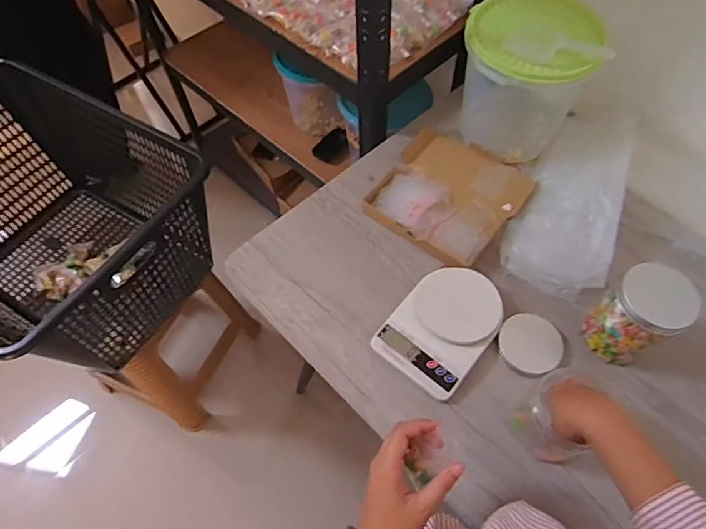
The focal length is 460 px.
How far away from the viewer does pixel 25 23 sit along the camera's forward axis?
125.3 cm

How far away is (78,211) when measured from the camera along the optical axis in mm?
1172

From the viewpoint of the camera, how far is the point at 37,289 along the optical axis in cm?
103.7

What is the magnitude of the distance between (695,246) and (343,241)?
0.536 metres

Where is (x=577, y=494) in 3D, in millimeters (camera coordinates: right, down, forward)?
(270, 276, 548)

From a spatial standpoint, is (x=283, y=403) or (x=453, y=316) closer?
(x=453, y=316)

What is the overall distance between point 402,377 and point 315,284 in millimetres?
196

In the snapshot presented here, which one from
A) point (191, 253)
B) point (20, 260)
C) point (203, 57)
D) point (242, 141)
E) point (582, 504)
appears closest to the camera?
point (582, 504)

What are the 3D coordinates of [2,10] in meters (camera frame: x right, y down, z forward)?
(-0.890, -0.646, 1.216)

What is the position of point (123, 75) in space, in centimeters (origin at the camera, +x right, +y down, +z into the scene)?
(-91.9, -76.3, 190.4)

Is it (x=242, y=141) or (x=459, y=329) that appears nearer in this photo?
(x=459, y=329)

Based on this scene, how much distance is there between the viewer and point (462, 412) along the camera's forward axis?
1.963 feet

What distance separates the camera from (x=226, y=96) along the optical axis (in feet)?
4.537

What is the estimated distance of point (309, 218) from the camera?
2.546 ft

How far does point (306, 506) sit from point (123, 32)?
2112 millimetres

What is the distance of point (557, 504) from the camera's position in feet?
1.793

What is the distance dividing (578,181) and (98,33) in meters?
1.874

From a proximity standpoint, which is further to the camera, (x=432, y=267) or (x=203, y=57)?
(x=203, y=57)

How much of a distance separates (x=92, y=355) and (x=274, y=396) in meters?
0.953

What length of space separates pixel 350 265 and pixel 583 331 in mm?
352

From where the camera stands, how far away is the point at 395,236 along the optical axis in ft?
2.424

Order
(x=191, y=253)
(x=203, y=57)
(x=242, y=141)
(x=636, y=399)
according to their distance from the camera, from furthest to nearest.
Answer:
1. (x=242, y=141)
2. (x=203, y=57)
3. (x=191, y=253)
4. (x=636, y=399)

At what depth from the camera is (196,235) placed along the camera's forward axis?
89.9 centimetres
